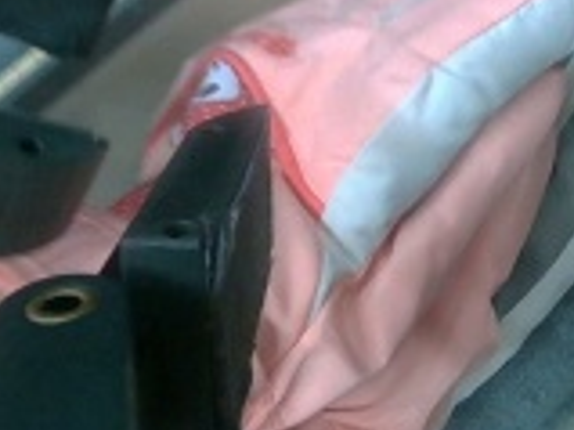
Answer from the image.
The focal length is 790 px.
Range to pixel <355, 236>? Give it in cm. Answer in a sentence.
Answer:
Pixel <355, 236> sits 14.5 cm from the camera.
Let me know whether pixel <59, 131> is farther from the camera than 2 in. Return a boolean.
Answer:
True
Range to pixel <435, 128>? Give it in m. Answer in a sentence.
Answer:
The range from the camera to pixel <435, 128> is 0.149 m.
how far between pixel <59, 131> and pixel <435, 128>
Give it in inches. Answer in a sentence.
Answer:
The straight-line distance between pixel <59, 131> and pixel <435, 128> is 2.8 in.
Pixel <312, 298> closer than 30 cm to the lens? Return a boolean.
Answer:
True
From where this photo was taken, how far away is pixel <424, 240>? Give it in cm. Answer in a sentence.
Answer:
The distance between the lens and pixel <424, 240> is 15.7 cm.
